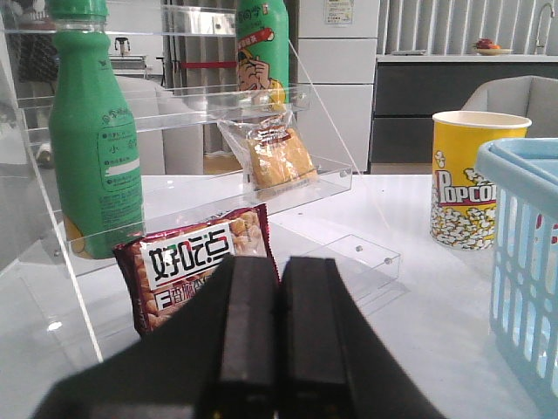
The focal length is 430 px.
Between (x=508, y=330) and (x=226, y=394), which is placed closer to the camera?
(x=226, y=394)

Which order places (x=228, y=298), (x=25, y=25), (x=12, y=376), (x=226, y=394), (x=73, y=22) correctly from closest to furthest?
1. (x=226, y=394)
2. (x=228, y=298)
3. (x=73, y=22)
4. (x=12, y=376)
5. (x=25, y=25)

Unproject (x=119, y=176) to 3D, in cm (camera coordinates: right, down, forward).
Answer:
(-13.1, -1.1, 35.1)

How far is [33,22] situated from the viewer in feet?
1.374

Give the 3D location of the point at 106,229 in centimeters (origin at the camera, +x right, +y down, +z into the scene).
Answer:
(-14.3, 3.2, 35.6)

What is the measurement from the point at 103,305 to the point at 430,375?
342 millimetres

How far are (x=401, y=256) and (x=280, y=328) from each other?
52.9 cm

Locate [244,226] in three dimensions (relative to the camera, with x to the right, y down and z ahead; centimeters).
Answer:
(-3.2, 3.3, 39.0)

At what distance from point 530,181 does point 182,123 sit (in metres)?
0.321

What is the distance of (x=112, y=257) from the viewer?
1.172 ft

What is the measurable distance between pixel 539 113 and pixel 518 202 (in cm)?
150.2

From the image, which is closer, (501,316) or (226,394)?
(226,394)

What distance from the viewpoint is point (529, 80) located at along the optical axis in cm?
163.7

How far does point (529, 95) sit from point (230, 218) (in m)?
1.648

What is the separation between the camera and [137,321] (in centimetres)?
33.4

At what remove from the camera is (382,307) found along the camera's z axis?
1.548 feet

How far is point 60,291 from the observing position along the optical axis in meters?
0.500

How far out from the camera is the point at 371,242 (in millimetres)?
629

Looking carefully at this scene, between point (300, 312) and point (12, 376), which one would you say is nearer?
point (300, 312)

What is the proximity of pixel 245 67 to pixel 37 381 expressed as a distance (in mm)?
386

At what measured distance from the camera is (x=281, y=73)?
20.91 inches

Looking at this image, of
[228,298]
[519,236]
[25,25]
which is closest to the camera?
[228,298]

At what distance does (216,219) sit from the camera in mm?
382
